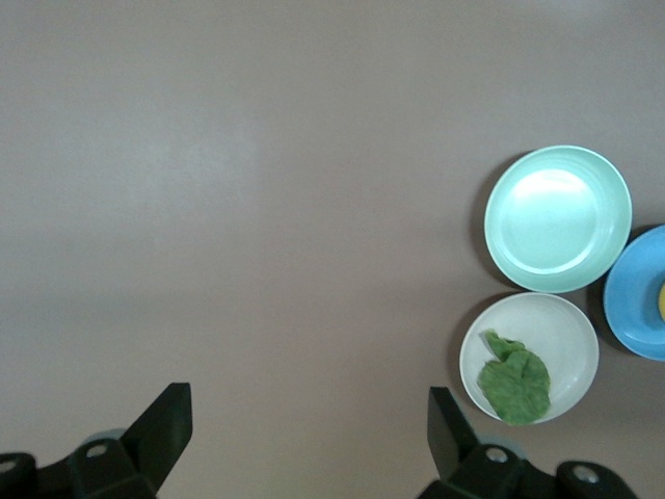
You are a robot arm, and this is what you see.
The 3D distance between point (623, 319) and point (500, 122) comes to 33 cm.
Point (591, 141) appears at a camera distance of 55 cm.
Seen from the camera, point (281, 399) lies at a depth of 61 cm.
Point (167, 303) lies at roughly 58 cm from the camera.
Seen from the camera, point (578, 303) lies at a depth of 58 cm.
The distance between the lens and point (623, 319) is 57 cm.
The camera is separated from point (500, 122) by 54 cm.
